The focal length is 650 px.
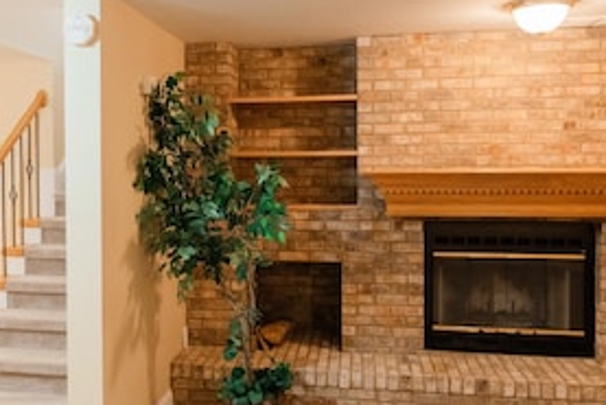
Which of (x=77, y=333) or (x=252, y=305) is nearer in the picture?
(x=77, y=333)

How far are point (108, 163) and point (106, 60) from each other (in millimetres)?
466

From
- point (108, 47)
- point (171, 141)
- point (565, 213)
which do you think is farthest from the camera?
point (565, 213)

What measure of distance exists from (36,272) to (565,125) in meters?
3.43

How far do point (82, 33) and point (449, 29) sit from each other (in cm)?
227

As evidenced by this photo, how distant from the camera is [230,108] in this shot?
4.30 metres

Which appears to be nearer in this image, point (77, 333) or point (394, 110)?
point (77, 333)

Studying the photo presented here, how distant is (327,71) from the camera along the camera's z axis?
4.49 meters

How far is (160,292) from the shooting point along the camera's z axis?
12.2 ft

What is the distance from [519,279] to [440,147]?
1.01 m

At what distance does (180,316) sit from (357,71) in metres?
1.94

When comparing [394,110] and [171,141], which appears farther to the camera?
[394,110]

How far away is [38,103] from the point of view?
459 cm

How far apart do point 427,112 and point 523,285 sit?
1.28 metres

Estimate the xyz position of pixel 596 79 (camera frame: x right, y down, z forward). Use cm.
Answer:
(172, -74, 406)

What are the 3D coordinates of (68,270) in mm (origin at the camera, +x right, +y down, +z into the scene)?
(-1056, 302, 2823)

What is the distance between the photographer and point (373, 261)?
4273 mm

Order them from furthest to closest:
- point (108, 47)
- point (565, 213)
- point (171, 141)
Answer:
point (565, 213), point (171, 141), point (108, 47)

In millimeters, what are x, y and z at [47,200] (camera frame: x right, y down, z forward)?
(-1844, -18, 4476)

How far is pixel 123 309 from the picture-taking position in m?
3.15

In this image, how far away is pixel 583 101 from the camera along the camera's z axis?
409cm

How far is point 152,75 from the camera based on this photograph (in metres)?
3.51

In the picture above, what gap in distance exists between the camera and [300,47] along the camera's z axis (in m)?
4.44
